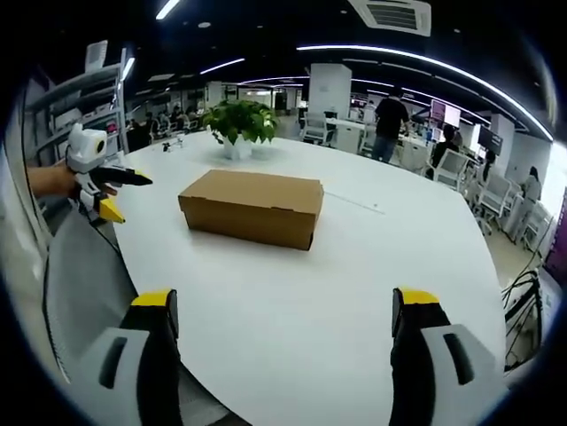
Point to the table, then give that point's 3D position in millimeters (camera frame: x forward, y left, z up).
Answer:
(354, 293), at (282, -121, -143)

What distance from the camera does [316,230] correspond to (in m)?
0.43

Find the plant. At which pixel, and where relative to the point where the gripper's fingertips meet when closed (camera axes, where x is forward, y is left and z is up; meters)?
(237, 124), offset (0.607, 0.212, 0.425)

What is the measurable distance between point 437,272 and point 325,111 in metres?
5.78

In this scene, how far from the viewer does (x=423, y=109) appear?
4047 millimetres

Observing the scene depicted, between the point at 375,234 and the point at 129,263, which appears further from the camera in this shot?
the point at 375,234

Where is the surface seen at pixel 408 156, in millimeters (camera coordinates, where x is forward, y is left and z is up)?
(2389, -1973, 842)

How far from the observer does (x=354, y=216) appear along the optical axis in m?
0.48

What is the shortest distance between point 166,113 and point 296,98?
4.58 meters

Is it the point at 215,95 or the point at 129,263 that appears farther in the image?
the point at 215,95

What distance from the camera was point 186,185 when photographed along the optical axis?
0.62 m

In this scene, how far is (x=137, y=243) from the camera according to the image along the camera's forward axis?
34.8 cm

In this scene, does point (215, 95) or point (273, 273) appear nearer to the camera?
point (273, 273)

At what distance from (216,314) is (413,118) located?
6.69m

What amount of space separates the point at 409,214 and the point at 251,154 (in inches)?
30.08

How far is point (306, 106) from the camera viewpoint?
5.31 m

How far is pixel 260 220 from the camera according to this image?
1.159ft

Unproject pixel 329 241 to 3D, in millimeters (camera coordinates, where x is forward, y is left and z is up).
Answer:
(396, -98, -70)

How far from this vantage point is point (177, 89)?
4788 millimetres
